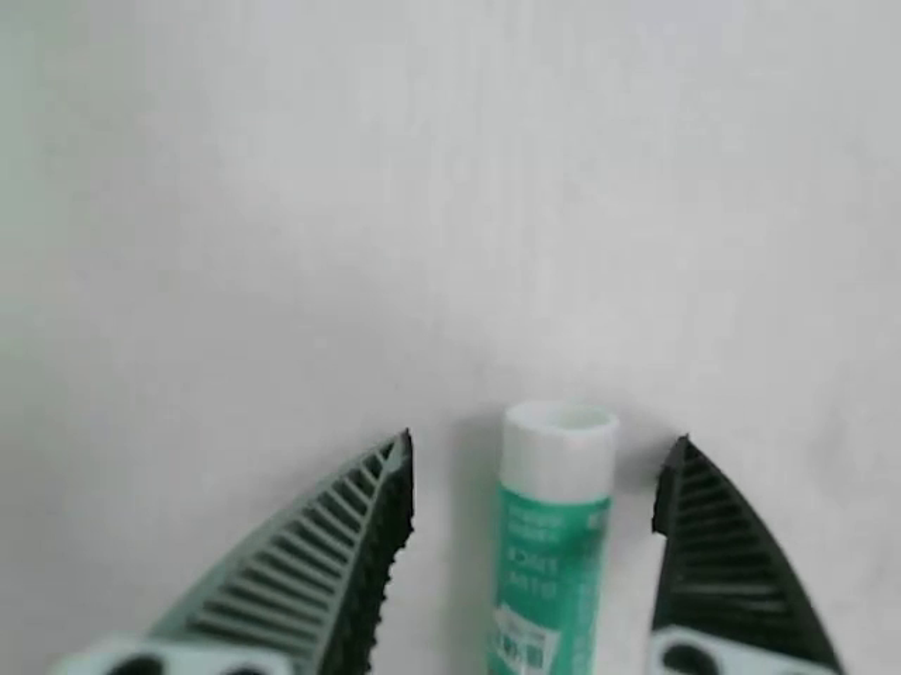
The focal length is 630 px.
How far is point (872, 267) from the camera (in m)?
0.119
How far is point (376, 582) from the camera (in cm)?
10.2
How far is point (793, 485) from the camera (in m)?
0.132
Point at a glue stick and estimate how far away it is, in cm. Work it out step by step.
Position in the image: (552, 563)
Edges: (497, 536), (603, 543)
Span in the image = sqrt((603 - 497)^2 + (543 - 536)^2) = 106 px
Actual span: about 2.0 cm
Distance = focal length * actual span / span in the image = 630 * 2.0 / 106 = 11.9 cm
